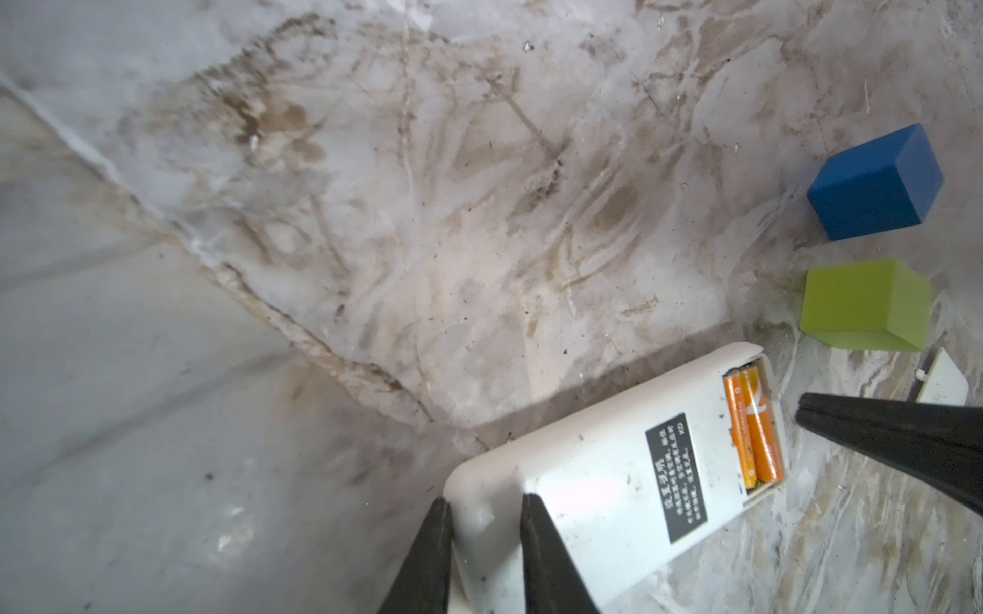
Input: In a left-to-right mirrored copy of this picture, which half holds the solid blue cube @ (x=877, y=183): left or right?
Output: left
Input: If the gripper shifted slightly right, as seen from its camera, would its distance to the solid blue cube @ (x=877, y=183) become smaller or larger?
Output: smaller
Input: If the picture loses rows of pixels from its bottom, does the solid blue cube @ (x=877, y=183) outlast the lime green cube @ (x=866, y=311)?
Output: yes
Input: During a right-to-left gripper sweep in the camera's view, is the lime green cube @ (x=866, y=311) reached before or after the gripper's present spot?
Output: before
